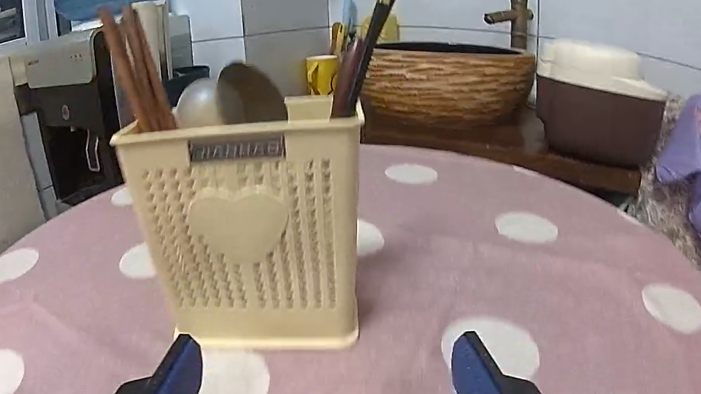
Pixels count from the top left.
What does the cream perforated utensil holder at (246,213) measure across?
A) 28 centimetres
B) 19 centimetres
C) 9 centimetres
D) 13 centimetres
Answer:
D
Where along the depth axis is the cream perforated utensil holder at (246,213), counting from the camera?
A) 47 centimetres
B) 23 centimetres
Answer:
B
